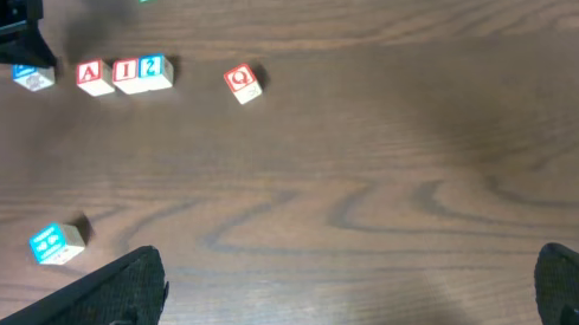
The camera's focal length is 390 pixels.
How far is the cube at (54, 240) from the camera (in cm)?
42.1
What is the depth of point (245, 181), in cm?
43.2
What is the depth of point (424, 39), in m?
0.487
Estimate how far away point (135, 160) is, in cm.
44.9
